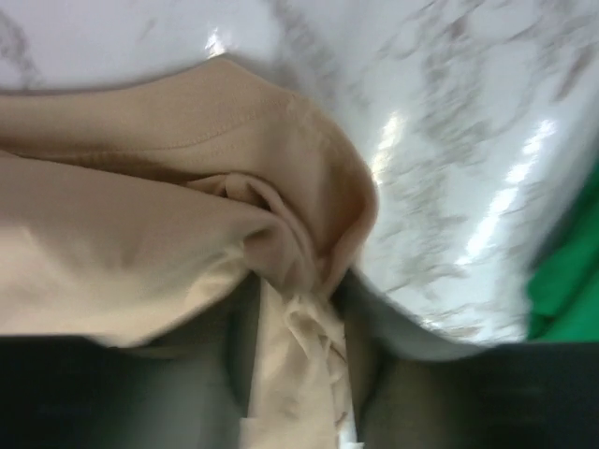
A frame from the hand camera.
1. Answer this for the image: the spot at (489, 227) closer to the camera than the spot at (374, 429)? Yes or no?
no
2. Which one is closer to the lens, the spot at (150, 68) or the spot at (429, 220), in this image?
Going with the spot at (150, 68).
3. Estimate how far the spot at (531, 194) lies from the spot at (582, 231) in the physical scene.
Best guess: 0.024 m.
